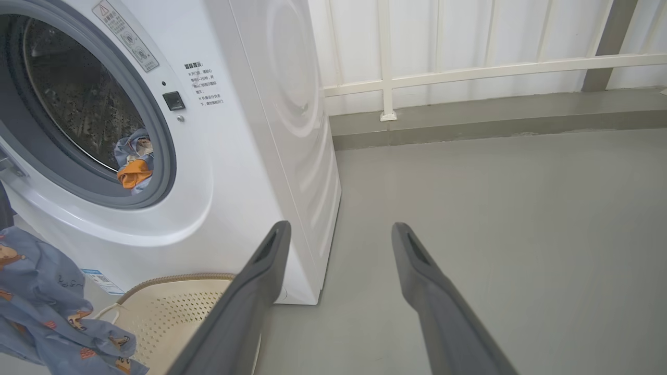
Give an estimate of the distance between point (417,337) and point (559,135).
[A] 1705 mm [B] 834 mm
B
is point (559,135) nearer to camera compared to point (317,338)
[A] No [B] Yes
A
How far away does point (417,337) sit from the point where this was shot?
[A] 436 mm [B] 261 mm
A
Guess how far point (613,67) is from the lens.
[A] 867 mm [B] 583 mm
A
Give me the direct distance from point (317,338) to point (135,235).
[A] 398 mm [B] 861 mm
A
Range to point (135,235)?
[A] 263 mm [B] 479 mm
B
